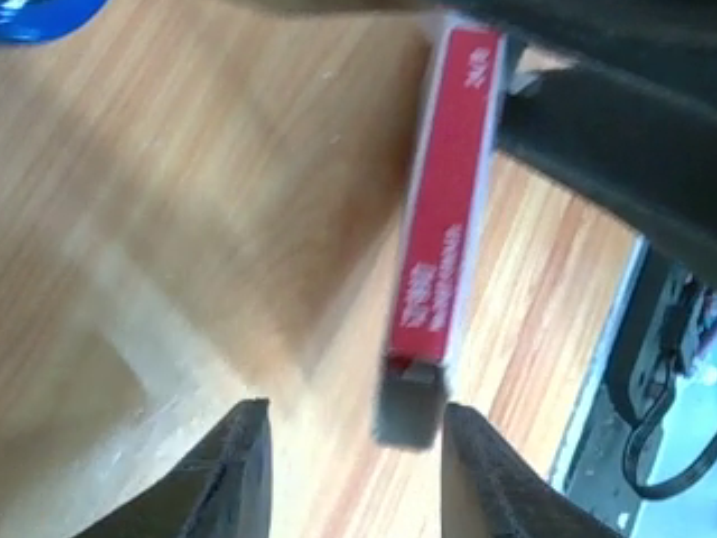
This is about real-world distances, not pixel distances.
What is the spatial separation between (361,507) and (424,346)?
0.07m

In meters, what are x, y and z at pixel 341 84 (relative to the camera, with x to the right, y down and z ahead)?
(-0.003, -0.033, 0.178)

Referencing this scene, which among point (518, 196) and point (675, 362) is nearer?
point (518, 196)

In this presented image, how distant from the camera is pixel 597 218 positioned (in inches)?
12.53

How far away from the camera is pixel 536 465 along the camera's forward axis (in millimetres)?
311

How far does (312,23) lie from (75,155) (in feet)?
0.18

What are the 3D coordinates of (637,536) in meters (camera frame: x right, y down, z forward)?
(0.126, 0.121, 0.432)

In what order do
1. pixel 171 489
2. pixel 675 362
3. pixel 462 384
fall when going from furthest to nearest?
pixel 675 362
pixel 462 384
pixel 171 489

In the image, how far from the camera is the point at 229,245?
0.16 meters

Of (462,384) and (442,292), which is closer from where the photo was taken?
(442,292)

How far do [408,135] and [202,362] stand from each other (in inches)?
2.80

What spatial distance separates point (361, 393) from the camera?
20.5 centimetres

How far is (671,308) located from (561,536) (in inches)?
12.33

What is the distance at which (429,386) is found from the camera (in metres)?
0.15

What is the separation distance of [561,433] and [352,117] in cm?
18.0

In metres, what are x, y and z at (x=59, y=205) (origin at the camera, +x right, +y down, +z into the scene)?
(-0.039, -0.008, 0.127)

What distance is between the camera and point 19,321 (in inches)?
4.90

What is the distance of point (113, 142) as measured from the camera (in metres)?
0.13

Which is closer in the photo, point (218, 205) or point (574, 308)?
point (218, 205)

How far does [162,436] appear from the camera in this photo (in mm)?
152

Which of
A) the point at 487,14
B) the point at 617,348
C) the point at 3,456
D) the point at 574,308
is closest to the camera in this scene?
the point at 3,456

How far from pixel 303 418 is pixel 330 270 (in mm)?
29

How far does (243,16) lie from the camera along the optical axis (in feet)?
0.49
